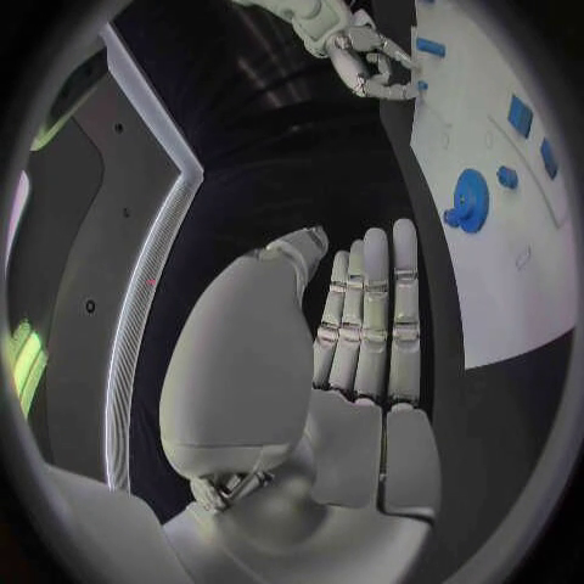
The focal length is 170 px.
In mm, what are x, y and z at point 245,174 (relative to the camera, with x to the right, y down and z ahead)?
(-374, -726, 1113)

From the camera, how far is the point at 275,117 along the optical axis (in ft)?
3.033

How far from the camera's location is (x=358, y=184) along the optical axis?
73.8 centimetres

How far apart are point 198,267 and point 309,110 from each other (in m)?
1.154

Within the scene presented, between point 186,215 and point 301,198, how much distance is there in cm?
121.3

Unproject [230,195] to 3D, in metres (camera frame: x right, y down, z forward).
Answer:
(-0.481, -0.591, 1.117)

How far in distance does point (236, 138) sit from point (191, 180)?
2.064 ft

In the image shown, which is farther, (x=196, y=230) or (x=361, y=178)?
(x=196, y=230)

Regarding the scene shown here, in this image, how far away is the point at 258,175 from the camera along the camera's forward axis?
3.426 ft

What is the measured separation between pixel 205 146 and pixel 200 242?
2.722 feet

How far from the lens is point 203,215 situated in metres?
1.200

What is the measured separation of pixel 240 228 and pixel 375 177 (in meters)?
0.817

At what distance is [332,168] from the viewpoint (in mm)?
819

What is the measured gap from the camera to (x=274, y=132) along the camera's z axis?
1011 millimetres

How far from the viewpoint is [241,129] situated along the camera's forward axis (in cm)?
104.0

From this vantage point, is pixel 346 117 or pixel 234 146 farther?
pixel 234 146

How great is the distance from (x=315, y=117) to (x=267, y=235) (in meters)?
0.747

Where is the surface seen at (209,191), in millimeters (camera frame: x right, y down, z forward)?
(-761, -730, 1272)

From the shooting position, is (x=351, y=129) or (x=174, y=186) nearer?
(x=351, y=129)

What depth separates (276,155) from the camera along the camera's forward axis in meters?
1.027

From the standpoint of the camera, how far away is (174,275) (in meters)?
1.170
